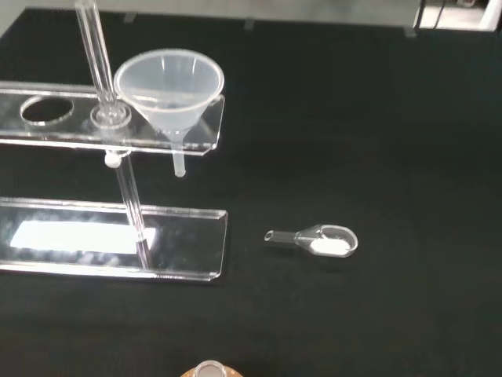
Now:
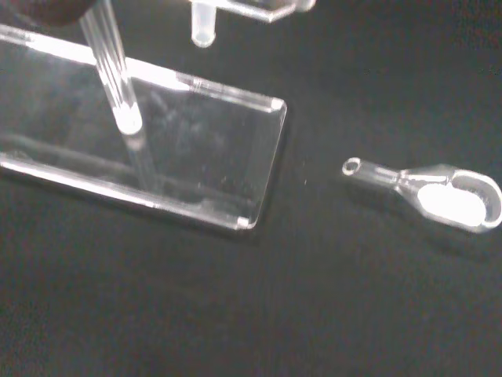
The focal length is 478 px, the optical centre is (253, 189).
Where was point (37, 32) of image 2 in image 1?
[78, 200]
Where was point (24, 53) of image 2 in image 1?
[72, 212]
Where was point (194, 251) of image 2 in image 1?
[186, 296]
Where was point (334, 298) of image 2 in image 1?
[271, 306]
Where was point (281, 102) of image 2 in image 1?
[224, 211]
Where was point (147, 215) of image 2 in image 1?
[154, 283]
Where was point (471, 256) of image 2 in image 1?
[345, 271]
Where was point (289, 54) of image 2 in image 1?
[225, 187]
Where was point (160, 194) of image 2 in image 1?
[160, 270]
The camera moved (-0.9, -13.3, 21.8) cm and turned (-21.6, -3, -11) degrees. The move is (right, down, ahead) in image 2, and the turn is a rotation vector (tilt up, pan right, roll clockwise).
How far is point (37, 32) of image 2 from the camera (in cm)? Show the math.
In image 1: (78, 200)
Lens distortion: small
Corrected for the turn = (78, 200) rotated by (21.6, 3, 11) degrees = (113, -20)
Parallax in x = 113 − 37 = 76 px
Pixels from centre = 113 − 253 = -140 px
Depth = (focal length × move right − pixels from centre × move ahead) / parallax = (478 × (-0.9) − (-140) × 21.8) / 76 = (-430.2 − (-3052)) / 76 = 2621.8 / 76 = 34.5 cm
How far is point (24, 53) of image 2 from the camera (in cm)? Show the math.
In image 1: (72, 212)
Lens distortion: small
Corrected for the turn = (72, 212) rotated by (21.6, 3, 11) degrees = (106, -7)
Parallax in x = 106 − 24 = 82 px
Pixels from centre = 106 − 253 = -147 px
Depth = (focal length × move right − pixels from centre × move ahead) / parallax = (478 × (-0.9) − (-147) × 21.8) / 82 = (-430.2 − (-3204.6)) / 82 = 2774.4 / 82 = 33.8 cm
